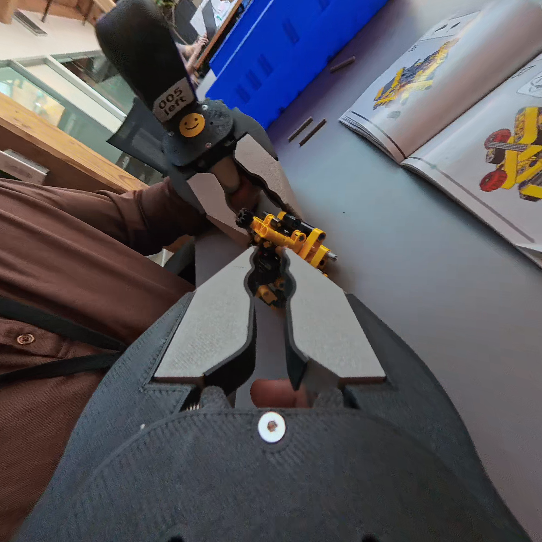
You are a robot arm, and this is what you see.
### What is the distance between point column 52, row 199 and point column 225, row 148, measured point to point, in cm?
30.3 cm

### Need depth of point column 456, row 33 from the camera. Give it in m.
0.168 m

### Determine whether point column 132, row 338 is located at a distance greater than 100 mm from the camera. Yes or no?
yes

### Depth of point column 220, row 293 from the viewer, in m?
0.095 m

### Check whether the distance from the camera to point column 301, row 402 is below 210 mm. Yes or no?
yes

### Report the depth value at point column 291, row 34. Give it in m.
0.297 m

